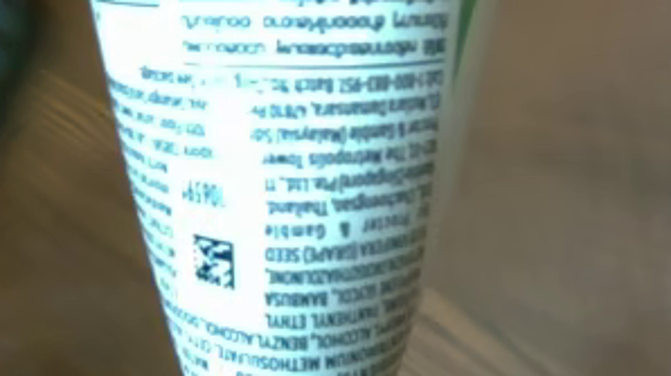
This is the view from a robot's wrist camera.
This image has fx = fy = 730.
### i need the depth for the surface at x=127, y=341
I need it in mm.
418 millimetres.

### Is the camera closer to the surface at x=79, y=167 than to the surface at x=629, y=212? True or false?
False.

### For this image, determine the depth of the surface at x=624, y=5. I need it in mm.
324 millimetres.

### distance from camera to the surface at x=70, y=142, in mm?
478 millimetres.

### Camera-to-surface at x=122, y=374 range, in mm?
415 millimetres.

### Depth reading at the surface at x=413, y=68, in mm?
60 millimetres.

